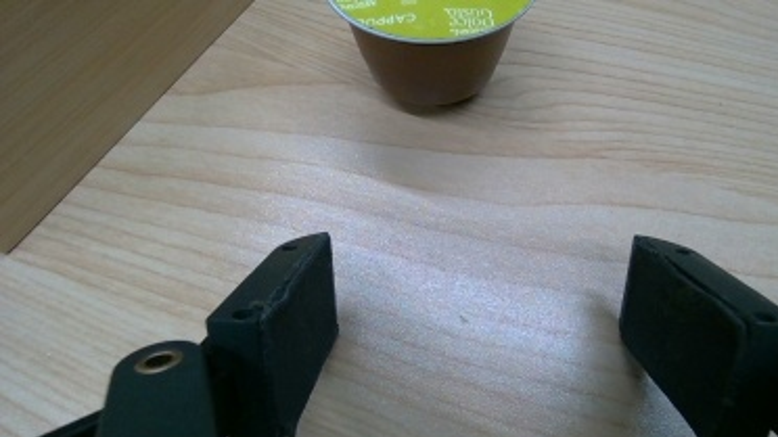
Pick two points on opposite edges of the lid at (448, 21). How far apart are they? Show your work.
Physical size ≈ 3.7 cm
Opposite edges: (350, 21), (513, 21)
Size in pixels = 513 - 350 = 163 px
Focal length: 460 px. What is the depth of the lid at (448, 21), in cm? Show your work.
Depth = focal length × physical size / size in pixels = 460 × 3.7 / 163 = 10.4 cm
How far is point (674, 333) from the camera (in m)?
0.076
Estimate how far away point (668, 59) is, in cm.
14.9
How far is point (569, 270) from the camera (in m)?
0.112
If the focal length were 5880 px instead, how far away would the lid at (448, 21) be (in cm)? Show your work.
Depth = focal length × physical size / size in pixels = 5880 × 3.7 / 163 = 133.5 cm
